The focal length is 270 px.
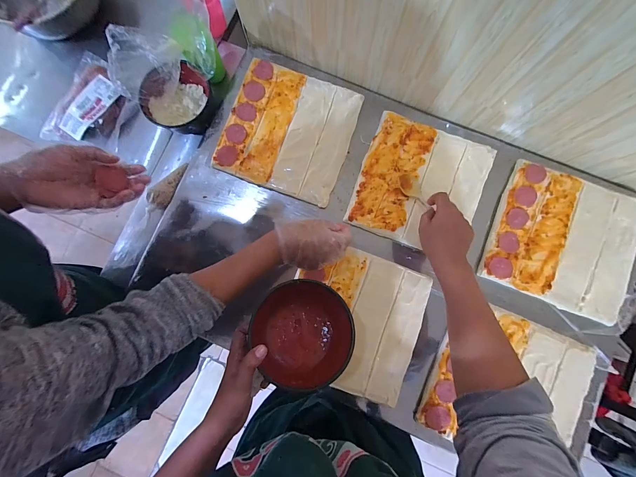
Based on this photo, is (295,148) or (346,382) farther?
(295,148)

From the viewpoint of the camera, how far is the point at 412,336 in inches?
20.24

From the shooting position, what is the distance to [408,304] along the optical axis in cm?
52.3

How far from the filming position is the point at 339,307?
1.336 ft

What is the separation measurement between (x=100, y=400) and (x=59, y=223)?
1.491 meters

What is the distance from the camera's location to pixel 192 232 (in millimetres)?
558

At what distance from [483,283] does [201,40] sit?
2.256 feet

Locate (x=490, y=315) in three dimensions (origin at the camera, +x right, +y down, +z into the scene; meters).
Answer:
(0.238, 0.106, 0.379)

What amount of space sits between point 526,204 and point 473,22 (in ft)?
1.119

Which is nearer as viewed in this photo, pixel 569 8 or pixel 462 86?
pixel 569 8

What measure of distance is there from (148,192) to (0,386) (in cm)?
44.5

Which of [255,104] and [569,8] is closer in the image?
[569,8]

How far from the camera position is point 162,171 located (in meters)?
0.597

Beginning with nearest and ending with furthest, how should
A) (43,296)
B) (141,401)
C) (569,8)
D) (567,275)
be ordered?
(43,296) → (569,8) → (141,401) → (567,275)

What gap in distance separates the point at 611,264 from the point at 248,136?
739 mm

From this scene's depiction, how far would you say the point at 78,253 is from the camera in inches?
58.38

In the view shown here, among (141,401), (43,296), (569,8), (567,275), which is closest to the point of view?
(43,296)

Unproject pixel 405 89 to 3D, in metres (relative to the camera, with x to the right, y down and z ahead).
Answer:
(0.175, -0.300, 0.551)

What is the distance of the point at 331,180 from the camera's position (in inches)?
22.07

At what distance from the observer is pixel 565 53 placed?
370 mm

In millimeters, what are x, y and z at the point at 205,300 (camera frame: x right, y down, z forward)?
(-142, 78, 345)

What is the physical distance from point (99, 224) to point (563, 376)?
1875 millimetres

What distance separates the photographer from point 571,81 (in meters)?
0.402
